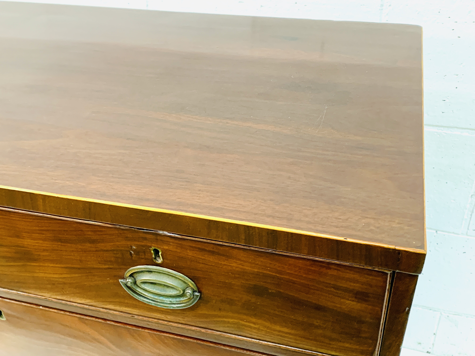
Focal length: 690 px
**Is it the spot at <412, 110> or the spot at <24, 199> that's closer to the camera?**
The spot at <24, 199>.

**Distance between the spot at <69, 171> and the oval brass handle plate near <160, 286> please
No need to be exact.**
Roughly 165 millimetres.

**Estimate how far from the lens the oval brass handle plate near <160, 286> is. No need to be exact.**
Roughly 779 millimetres.

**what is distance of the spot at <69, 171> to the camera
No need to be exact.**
Roughly 737 millimetres.

